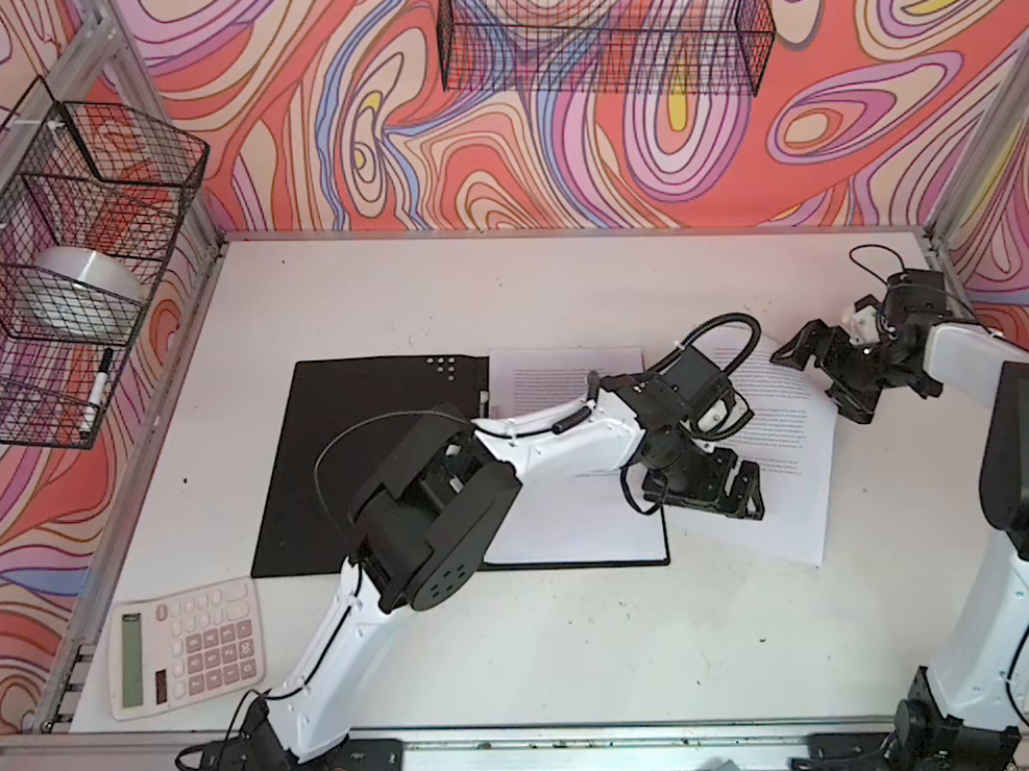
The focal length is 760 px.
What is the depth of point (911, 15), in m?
1.01
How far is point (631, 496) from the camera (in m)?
0.78
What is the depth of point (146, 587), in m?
0.88
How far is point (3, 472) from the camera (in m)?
0.80
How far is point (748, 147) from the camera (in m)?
1.17
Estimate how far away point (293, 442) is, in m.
1.00
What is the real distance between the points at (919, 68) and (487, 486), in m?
0.90
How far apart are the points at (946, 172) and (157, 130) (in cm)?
113.0
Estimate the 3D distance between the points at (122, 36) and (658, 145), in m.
0.74
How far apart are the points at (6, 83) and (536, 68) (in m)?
0.62
